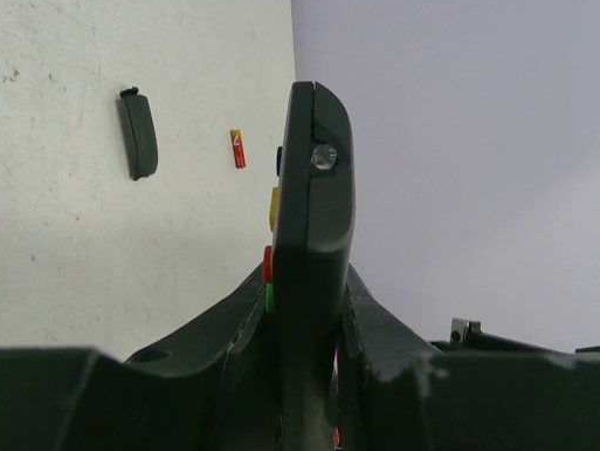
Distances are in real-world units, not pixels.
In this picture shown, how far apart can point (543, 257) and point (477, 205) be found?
0.144m

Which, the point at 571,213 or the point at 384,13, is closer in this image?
the point at 571,213

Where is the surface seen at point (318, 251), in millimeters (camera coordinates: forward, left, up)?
(80, -3, -4)

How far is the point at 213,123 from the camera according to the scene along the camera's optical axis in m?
0.470

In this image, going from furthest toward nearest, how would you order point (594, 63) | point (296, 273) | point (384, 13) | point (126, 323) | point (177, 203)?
point (384, 13) → point (594, 63) → point (177, 203) → point (126, 323) → point (296, 273)

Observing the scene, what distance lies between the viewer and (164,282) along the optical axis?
0.362 metres

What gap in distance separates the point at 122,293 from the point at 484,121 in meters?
0.704

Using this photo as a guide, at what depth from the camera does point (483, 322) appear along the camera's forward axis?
79.6cm

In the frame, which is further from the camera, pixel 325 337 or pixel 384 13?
pixel 384 13

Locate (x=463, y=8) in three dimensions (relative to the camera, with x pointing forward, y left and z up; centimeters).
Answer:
(81.5, -30.0, 39.7)

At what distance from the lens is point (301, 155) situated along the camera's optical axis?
94mm

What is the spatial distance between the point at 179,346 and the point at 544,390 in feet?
0.202

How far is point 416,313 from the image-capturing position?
2.725ft

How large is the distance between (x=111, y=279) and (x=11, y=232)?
3.18 inches

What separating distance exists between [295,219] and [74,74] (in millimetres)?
251

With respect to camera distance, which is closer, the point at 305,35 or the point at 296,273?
the point at 296,273

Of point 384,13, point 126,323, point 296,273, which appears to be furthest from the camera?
point 384,13

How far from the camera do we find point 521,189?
787mm

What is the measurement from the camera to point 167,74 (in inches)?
15.19

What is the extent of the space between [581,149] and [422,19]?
0.369 m

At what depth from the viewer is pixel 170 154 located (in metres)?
0.382

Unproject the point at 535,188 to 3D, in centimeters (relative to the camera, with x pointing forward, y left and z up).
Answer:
(78.2, -41.3, 6.6)

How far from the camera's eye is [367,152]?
0.851 metres
